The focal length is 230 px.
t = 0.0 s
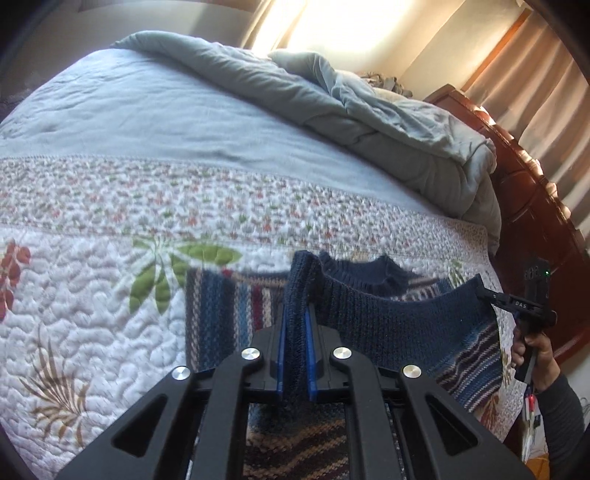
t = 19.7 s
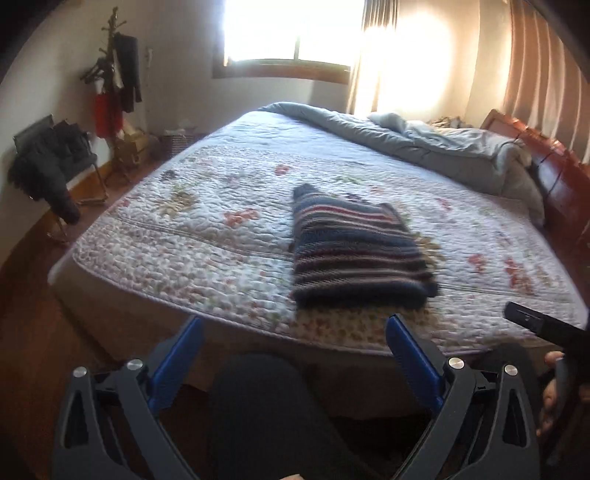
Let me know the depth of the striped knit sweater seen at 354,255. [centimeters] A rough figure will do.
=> 35 cm
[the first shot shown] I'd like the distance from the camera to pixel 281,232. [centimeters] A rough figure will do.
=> 32 cm
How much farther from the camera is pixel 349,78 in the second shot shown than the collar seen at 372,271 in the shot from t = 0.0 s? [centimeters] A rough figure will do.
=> 132 cm
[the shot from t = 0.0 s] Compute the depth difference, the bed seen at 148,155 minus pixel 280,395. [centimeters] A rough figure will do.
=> 23 cm
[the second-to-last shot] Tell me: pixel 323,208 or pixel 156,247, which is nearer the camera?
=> pixel 156,247
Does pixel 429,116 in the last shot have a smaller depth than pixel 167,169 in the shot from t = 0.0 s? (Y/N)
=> N
